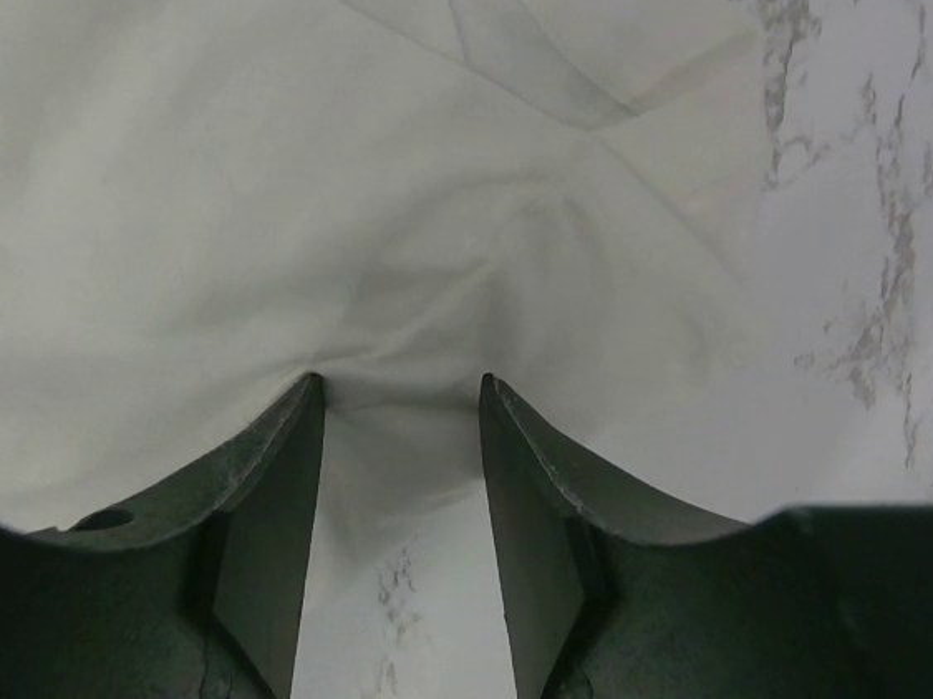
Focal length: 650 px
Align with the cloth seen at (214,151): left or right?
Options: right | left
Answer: left
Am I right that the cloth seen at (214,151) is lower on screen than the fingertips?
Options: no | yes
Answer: no
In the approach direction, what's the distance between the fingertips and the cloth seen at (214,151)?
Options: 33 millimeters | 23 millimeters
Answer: 33 millimeters
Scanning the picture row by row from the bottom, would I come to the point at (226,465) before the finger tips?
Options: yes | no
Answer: yes
